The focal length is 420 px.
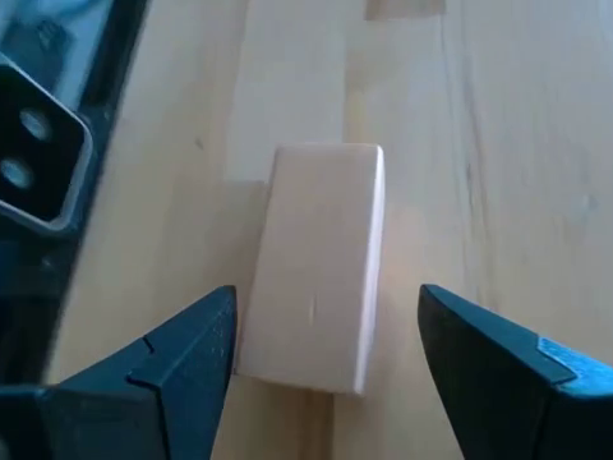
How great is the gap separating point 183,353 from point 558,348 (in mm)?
64

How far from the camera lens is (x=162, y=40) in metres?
0.180

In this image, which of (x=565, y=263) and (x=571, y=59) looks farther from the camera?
(x=571, y=59)

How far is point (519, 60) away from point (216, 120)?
0.109 meters

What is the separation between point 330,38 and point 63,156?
0.354 ft

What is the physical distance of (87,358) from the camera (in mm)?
128

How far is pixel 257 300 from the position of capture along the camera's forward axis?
98 millimetres

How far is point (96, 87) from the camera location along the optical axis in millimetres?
176

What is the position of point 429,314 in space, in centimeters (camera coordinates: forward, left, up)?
(9.8, -2.9, -2.0)

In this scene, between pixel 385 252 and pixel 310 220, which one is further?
pixel 385 252

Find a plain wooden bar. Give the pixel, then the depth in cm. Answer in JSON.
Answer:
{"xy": [316, 261], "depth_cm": 9.9}

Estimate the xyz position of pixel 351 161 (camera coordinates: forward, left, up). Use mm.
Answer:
(106, -12, 17)

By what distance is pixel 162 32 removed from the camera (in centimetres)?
18.2

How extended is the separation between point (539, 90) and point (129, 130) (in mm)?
149

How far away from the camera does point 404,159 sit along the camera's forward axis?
13.6cm

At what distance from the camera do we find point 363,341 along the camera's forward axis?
0.298ft

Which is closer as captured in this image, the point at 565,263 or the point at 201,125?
the point at 565,263

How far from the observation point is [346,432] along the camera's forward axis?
107mm
